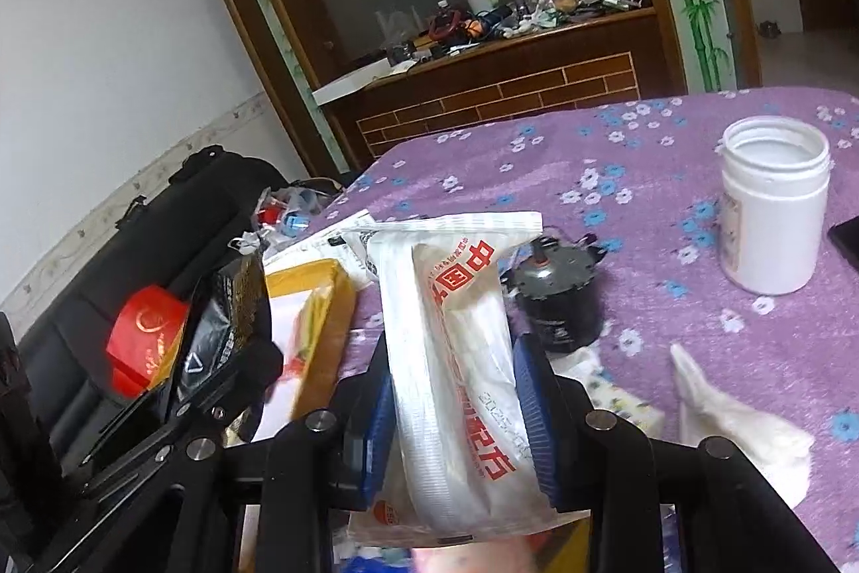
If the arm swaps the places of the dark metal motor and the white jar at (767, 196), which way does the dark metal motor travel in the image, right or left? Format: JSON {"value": "right"}
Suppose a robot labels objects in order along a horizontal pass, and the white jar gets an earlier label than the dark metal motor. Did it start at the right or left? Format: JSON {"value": "right"}
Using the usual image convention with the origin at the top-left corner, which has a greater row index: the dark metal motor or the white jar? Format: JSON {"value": "the dark metal motor"}
